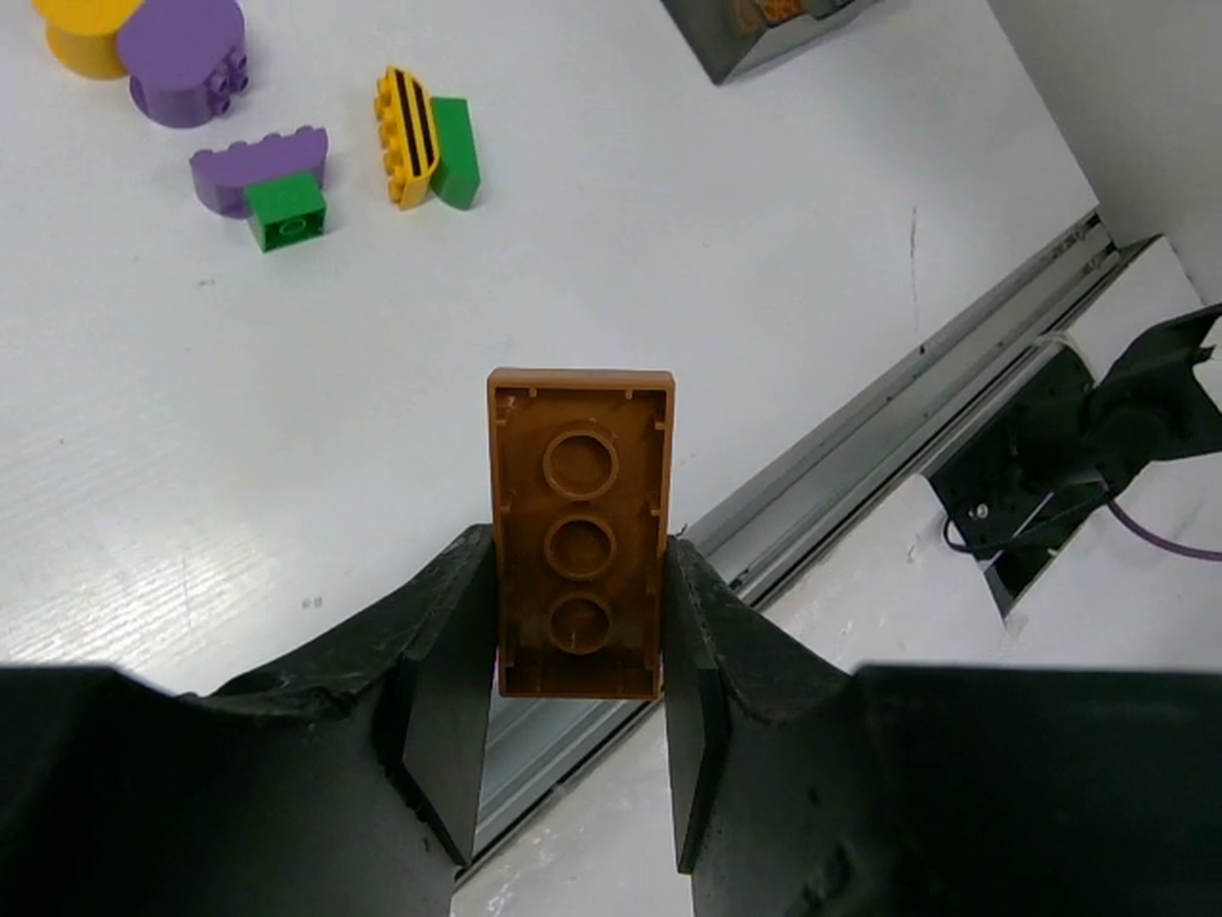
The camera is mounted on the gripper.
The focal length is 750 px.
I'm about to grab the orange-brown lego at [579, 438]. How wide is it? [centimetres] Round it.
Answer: 3 cm
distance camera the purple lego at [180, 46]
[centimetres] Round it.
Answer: 34 cm, roughly.
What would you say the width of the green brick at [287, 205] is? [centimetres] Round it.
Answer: Best guess: 3 cm.
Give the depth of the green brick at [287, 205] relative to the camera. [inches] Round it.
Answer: It's roughly 14 in from the lens.
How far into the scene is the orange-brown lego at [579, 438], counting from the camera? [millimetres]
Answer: Maybe 131 mm.
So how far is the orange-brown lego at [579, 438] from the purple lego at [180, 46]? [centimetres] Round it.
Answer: Straight line: 34 cm.
